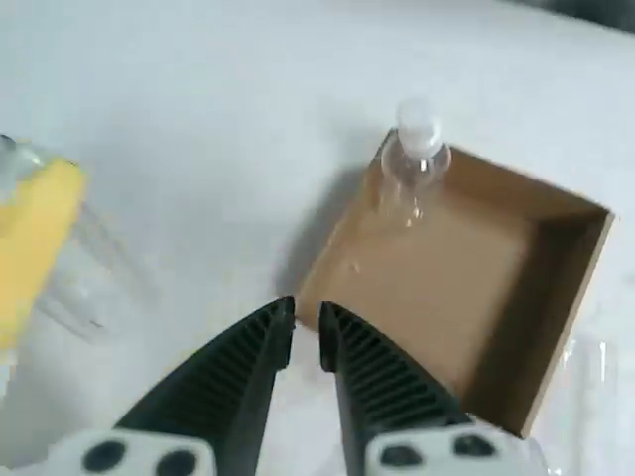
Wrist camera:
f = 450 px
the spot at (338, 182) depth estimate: 37.2cm
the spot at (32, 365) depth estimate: 34.1cm
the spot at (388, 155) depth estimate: 29.0cm
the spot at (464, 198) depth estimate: 35.3cm
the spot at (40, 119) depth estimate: 42.6cm
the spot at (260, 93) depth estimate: 41.3cm
